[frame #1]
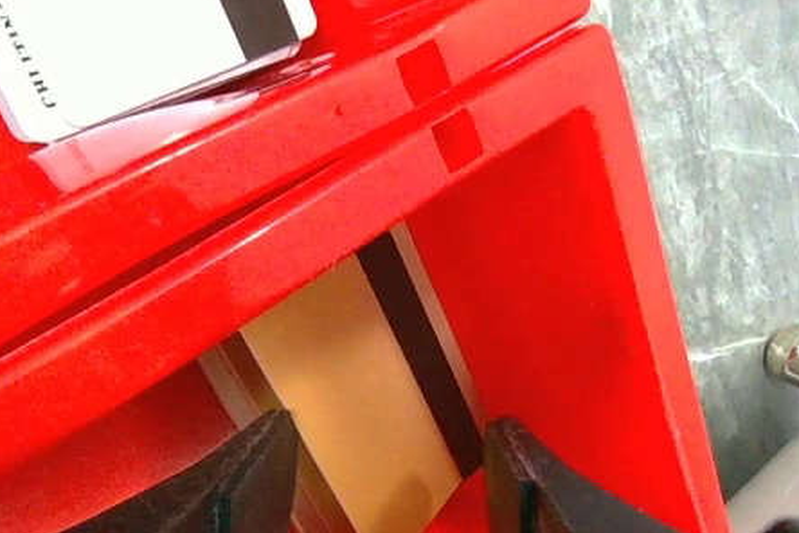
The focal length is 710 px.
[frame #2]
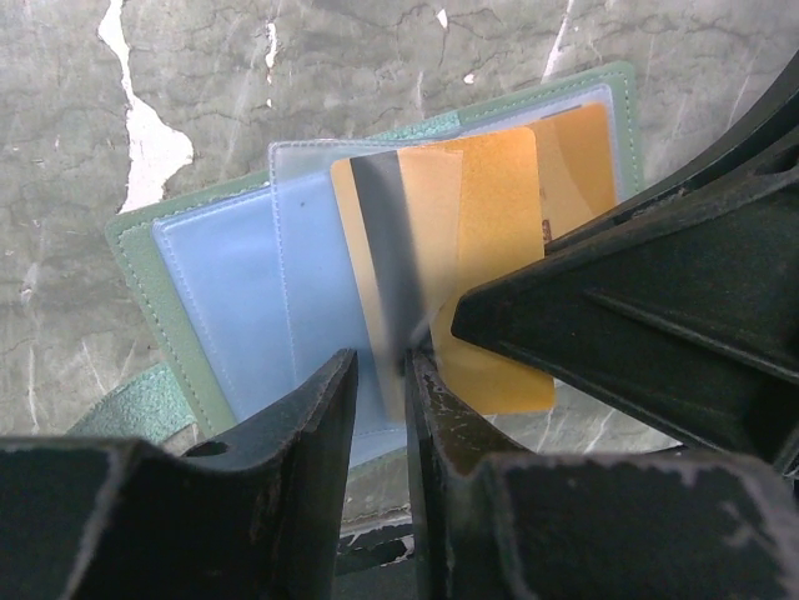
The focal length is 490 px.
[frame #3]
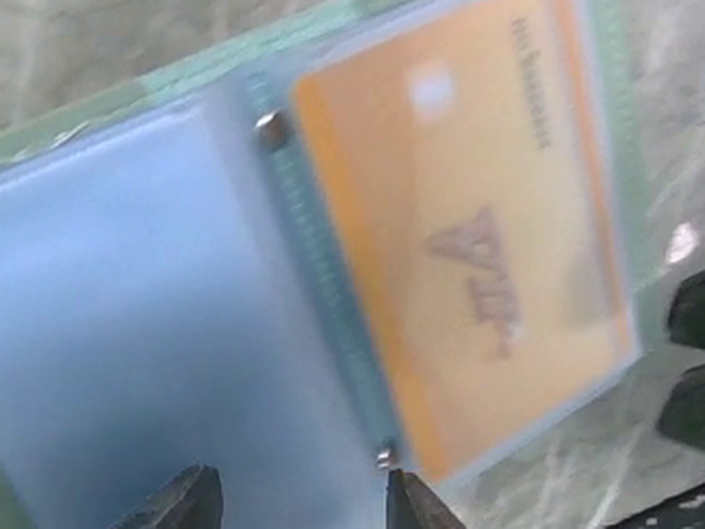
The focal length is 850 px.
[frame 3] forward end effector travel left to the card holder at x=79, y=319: 1.1 centimetres
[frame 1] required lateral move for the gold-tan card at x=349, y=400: Left
